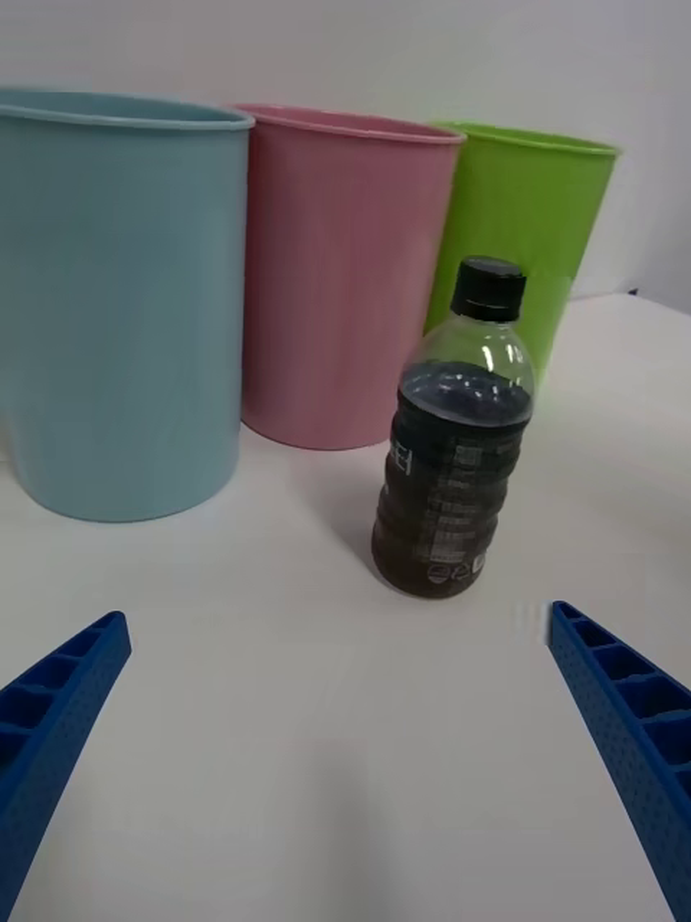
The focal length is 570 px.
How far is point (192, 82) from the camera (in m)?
0.400
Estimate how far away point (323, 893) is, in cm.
19.8
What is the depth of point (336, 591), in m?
0.326
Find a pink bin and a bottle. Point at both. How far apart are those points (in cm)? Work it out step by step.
Pink bin: pixel (344, 241), depth: about 35.6 cm
Bottle: pixel (461, 418), depth: about 26.1 cm
Offset across the image: about 13.1 cm
Depth offset = 35.6 - 26.1 = 9.5 cm
Distance = sqrt(offset across the image^2 + depth offset^2) = sqrt(13.1^2 + 9.5^2) = 16.2 cm
